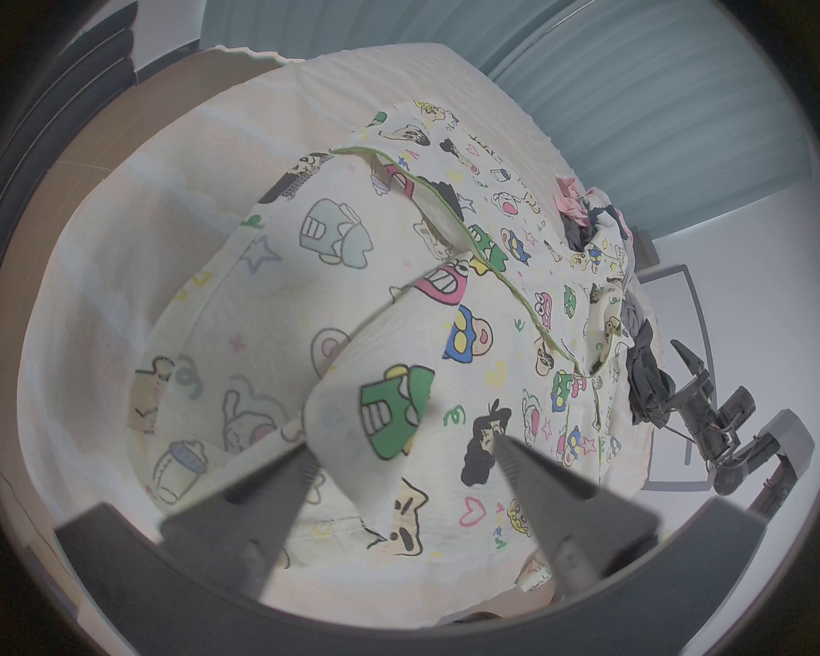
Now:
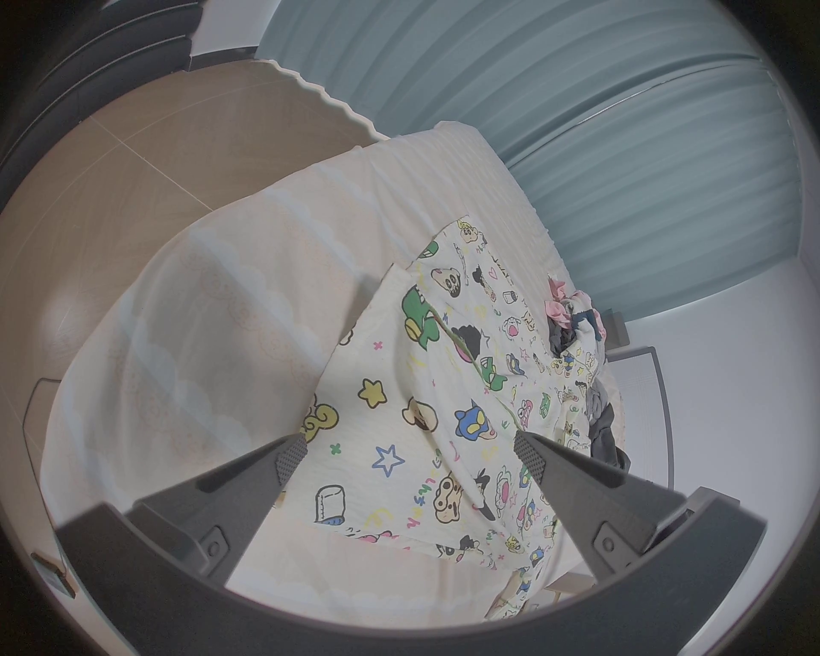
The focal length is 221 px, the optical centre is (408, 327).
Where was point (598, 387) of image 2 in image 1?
[632, 300]
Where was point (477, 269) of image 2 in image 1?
[446, 140]
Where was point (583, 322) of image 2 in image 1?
[603, 214]
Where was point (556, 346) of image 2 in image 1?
[575, 242]
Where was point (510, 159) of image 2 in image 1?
[491, 70]
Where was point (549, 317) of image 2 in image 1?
[561, 212]
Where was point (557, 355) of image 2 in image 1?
[579, 250]
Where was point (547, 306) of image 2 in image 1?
[557, 201]
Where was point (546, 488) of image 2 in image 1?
on the gripper
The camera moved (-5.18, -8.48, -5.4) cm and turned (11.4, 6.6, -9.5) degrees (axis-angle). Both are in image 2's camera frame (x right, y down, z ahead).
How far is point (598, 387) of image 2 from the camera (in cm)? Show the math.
Match in image 1: (632, 300)
Lens distortion: too large to triangulate
Estimated depth ~ 63.5 cm
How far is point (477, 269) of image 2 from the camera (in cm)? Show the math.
Match in image 1: (446, 140)
Lens distortion: too large to triangulate
Estimated depth ~ 32.1 cm
